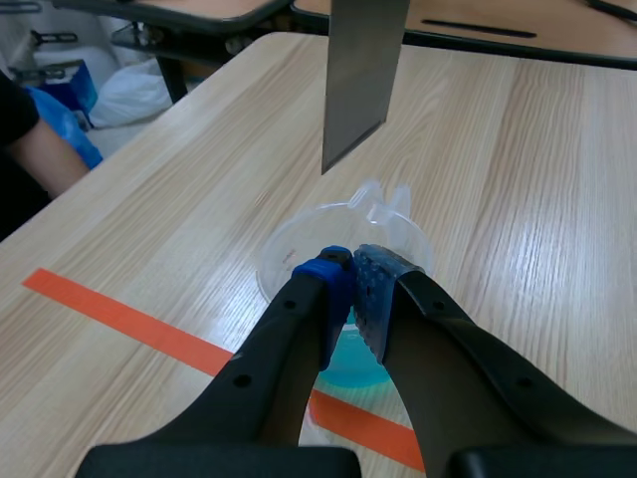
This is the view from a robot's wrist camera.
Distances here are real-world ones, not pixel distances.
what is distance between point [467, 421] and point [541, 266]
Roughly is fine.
roughly 28cm

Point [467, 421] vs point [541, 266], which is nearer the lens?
Should be point [467, 421].

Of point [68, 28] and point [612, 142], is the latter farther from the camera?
no

